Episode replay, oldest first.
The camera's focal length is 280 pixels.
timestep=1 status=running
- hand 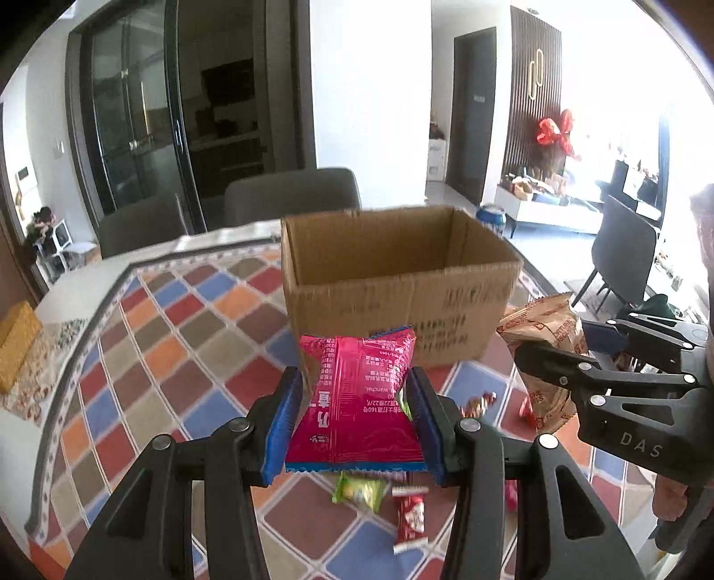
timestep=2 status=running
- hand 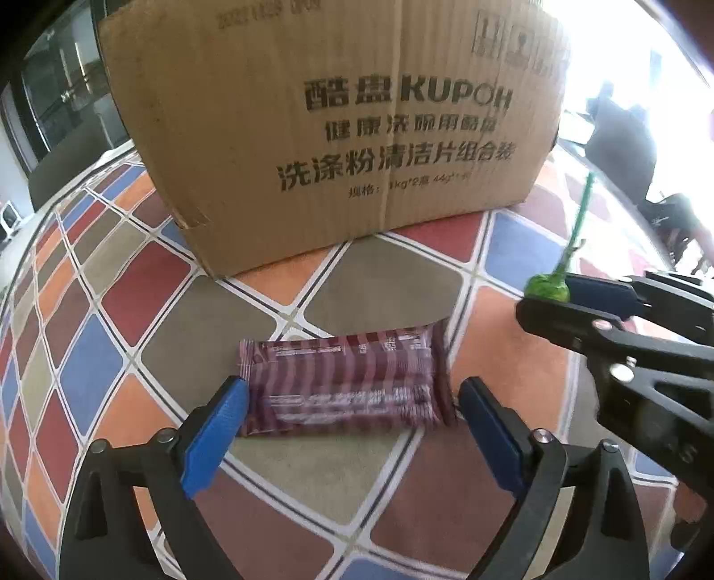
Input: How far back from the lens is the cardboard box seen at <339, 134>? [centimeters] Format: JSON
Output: {"answer_cm": 9.4}
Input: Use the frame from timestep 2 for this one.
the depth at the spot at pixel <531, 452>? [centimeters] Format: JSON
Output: {"answer_cm": 5.9}
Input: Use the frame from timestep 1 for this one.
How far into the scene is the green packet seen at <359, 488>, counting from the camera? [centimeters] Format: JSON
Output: {"answer_cm": 20.8}
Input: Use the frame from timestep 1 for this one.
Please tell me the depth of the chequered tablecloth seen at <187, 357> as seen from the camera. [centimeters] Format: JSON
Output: {"answer_cm": 33.8}
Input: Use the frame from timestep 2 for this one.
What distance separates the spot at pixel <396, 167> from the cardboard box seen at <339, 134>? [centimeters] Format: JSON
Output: {"answer_cm": 3.6}
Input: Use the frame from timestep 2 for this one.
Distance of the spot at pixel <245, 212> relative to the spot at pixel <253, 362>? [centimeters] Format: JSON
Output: {"answer_cm": 6.8}
